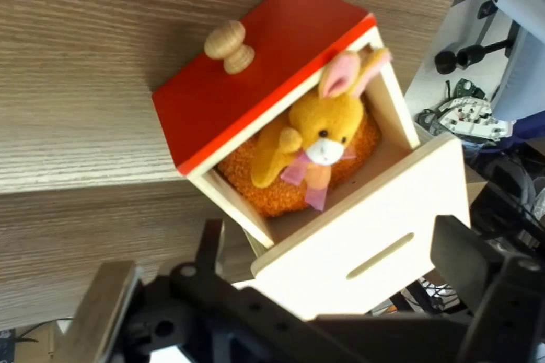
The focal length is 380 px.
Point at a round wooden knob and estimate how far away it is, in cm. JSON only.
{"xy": [224, 43], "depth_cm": 20.7}
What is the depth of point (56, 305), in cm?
35.5
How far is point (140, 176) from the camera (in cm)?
29.6
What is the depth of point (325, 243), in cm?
25.1
